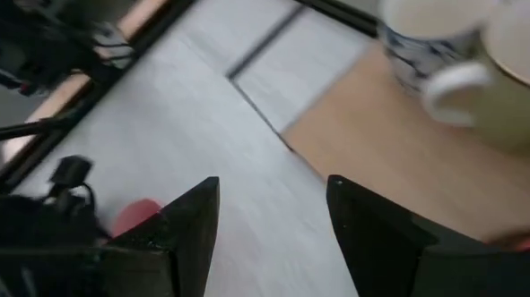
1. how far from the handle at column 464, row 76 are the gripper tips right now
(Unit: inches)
7.3
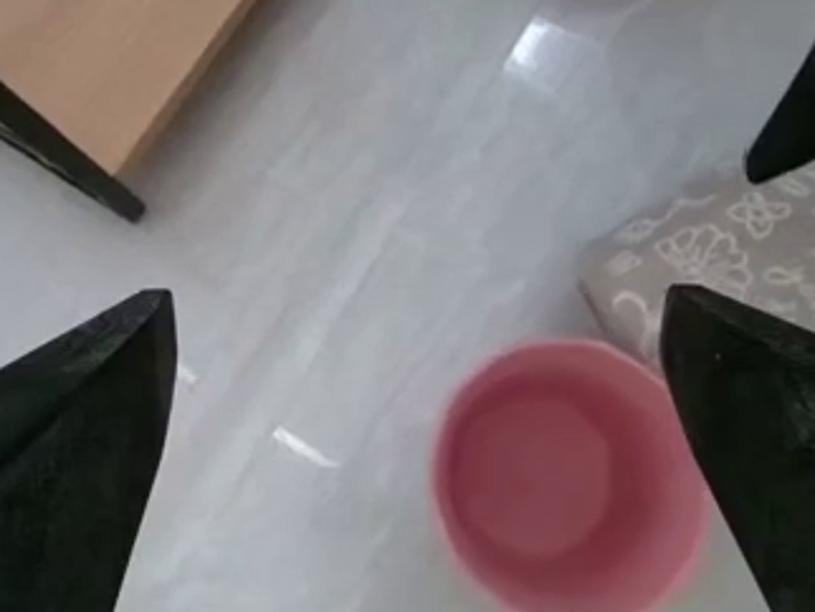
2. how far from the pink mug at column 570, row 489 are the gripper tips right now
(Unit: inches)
9.7
